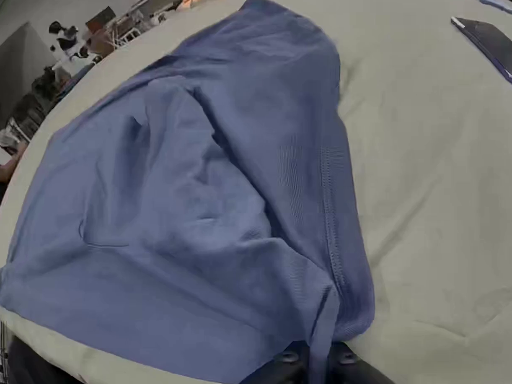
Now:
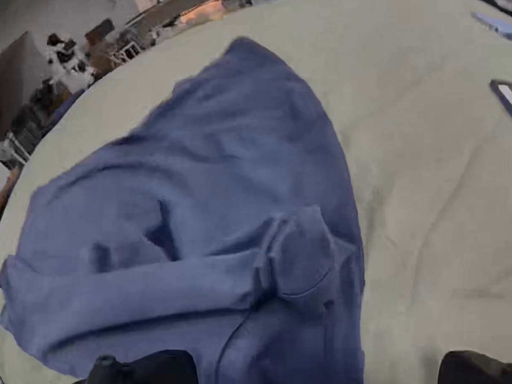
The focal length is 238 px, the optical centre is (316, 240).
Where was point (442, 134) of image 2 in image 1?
[410, 40]
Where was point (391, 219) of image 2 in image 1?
[371, 70]
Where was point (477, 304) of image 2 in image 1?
[437, 106]
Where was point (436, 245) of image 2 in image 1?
[403, 80]
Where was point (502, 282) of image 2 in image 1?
[456, 100]
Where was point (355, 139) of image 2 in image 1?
[348, 41]
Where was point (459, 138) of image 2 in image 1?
[422, 42]
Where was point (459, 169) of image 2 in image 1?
[421, 54]
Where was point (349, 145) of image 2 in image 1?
[343, 44]
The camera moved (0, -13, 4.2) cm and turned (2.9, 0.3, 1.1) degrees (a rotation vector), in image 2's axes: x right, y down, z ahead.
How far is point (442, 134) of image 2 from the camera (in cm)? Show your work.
Same point in image 1: (410, 40)
Lens distortion: too large to triangulate
Depth by eye ≈ 15.9 cm
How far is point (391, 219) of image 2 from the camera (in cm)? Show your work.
Same point in image 1: (371, 70)
Lens distortion: too large to triangulate
Depth by eye ≈ 13.9 cm
